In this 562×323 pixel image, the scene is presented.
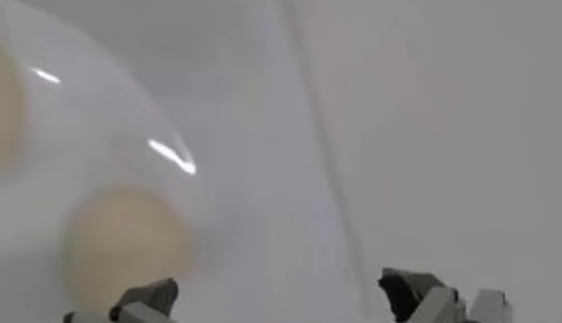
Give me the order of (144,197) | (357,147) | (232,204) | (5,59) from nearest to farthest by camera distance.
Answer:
(5,59) → (144,197) → (232,204) → (357,147)

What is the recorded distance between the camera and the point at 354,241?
0.593 metres

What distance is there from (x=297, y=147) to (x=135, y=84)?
9.54 inches

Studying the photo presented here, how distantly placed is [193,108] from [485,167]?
0.285 metres

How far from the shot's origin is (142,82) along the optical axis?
41.1cm

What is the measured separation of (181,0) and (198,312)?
28.8 cm

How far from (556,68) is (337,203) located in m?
0.263

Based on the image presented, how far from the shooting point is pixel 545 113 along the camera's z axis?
46.8 centimetres

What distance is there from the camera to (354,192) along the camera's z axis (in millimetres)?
588

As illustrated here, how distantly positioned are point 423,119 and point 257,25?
0.213 meters

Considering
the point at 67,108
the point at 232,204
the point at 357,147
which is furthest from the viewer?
the point at 357,147

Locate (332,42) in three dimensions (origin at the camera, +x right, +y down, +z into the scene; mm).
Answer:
(59, -137, 592)

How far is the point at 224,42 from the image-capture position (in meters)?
0.521

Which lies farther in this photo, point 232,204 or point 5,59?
point 232,204

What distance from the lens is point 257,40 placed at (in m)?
0.573

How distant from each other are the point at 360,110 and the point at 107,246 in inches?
13.28

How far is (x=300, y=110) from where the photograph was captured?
1.987 feet

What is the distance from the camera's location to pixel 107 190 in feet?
1.128

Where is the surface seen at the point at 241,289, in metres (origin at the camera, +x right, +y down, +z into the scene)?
(-0.034, 0.110, 0.436)

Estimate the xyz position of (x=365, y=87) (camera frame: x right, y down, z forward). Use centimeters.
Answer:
(9.2, -8.2, 57.2)

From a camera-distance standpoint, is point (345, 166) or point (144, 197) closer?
point (144, 197)

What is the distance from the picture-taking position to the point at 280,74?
0.592 metres
